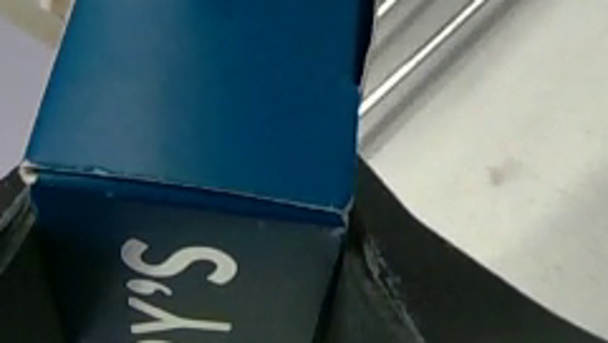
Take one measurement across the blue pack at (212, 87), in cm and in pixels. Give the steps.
True span ≈ 3.3 cm
Edge pixels: (58, 55), (356, 118)
Span in the image = √((356 − 58)² + (118 − 55)²) = 305 px
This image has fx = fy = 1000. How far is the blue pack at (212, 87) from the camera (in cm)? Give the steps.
Distance from the camera = focal length × true span ÷ span in the image = 1000 × 3.3 ÷ 305 = 10.8 cm
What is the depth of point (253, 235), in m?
0.102
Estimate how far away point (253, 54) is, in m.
0.110
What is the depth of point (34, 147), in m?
0.102
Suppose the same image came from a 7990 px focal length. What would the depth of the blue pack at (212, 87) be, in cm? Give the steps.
Distance from the camera = focal length × true span ÷ span in the image = 7990 × 3.3 ÷ 305 = 86.4 cm
